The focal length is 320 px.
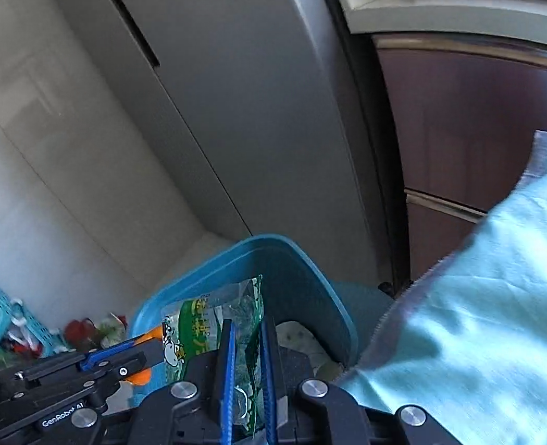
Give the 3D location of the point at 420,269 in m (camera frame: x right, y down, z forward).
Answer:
(0.382, 0.114, 0.759)

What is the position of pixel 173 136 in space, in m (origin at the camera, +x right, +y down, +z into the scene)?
(-0.320, -0.283, 0.982)

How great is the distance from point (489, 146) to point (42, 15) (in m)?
1.341

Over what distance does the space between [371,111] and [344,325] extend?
44.1 cm

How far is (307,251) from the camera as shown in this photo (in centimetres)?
93.9

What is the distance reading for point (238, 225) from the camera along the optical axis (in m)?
1.155

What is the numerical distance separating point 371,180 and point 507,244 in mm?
472

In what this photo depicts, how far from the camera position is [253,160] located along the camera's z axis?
2.538 ft

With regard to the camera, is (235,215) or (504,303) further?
(235,215)

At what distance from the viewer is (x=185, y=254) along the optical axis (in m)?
1.445

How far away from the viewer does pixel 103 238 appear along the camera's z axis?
1156 millimetres

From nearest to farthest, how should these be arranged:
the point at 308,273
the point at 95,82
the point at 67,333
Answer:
the point at 308,273, the point at 95,82, the point at 67,333

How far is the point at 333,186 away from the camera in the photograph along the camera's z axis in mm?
640

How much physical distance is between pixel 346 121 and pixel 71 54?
39.88 inches

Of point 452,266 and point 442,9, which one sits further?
point 442,9

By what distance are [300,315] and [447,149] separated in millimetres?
379

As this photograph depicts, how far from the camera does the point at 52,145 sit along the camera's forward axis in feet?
3.044

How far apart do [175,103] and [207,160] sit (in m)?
0.207

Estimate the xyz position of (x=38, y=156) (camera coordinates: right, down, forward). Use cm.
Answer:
(-82.3, -25.6, 89.8)

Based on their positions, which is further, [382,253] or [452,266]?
[382,253]

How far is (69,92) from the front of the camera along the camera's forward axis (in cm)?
91.4

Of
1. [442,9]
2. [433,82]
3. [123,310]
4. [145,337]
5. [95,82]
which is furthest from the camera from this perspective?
[123,310]

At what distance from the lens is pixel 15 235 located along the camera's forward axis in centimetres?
89.1
